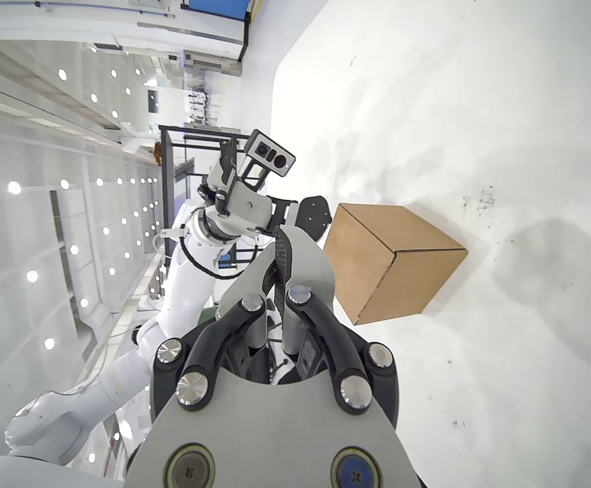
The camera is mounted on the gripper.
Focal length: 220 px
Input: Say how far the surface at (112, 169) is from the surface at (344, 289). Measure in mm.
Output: Around 6144 millimetres.
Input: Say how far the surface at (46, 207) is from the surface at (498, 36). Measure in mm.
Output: Around 5191 millimetres.
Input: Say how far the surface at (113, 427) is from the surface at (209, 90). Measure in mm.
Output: Around 6875 millimetres.
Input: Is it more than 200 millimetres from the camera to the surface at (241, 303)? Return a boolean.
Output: false
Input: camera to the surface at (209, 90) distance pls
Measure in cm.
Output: The surface at (209, 90) sits about 413.7 centimetres away.
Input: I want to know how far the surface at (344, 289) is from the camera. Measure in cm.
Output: Estimated at 20.4 centimetres.
